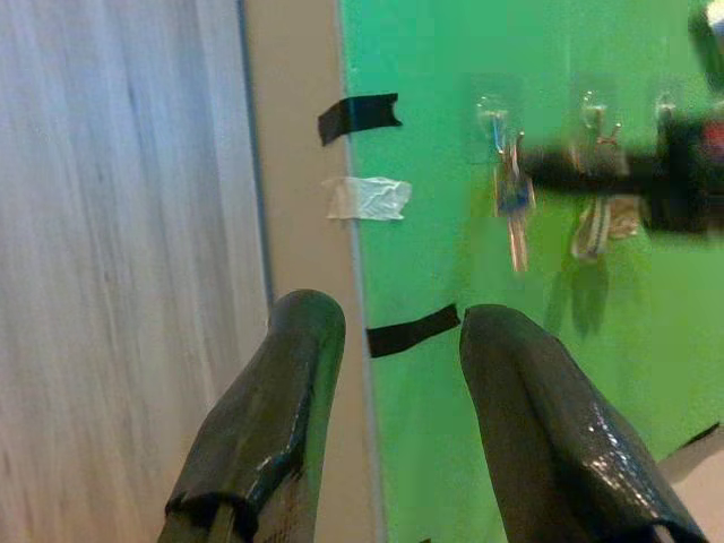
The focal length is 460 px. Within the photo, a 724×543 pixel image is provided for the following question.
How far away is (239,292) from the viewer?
0.351m

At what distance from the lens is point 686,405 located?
1.165ft

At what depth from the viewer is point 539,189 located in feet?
0.795

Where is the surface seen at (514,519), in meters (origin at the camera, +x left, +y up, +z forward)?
(-0.024, -0.040, 0.072)

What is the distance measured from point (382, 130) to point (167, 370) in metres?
0.244

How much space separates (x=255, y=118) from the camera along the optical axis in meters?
0.335

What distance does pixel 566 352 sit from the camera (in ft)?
0.250

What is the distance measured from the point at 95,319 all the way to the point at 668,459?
44.3 centimetres

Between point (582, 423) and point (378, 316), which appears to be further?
point (378, 316)

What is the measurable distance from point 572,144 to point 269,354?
0.233 metres

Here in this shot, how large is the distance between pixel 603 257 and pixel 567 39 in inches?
4.99

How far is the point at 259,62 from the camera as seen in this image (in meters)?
0.307

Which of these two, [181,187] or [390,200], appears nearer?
[390,200]

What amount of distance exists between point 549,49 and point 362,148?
0.404ft

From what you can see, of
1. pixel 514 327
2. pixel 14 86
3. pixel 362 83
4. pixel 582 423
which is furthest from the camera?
pixel 14 86

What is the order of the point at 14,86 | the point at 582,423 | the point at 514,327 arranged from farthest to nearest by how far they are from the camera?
the point at 14,86
the point at 514,327
the point at 582,423

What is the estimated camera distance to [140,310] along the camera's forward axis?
0.320m

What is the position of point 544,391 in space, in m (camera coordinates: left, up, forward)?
(-0.026, -0.017, 0.066)

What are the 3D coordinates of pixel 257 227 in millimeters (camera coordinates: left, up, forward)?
(83, 34, 350)

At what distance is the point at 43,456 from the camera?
304 millimetres

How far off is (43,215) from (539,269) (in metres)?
0.306

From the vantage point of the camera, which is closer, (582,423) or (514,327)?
(582,423)

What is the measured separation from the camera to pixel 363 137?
7.78 inches
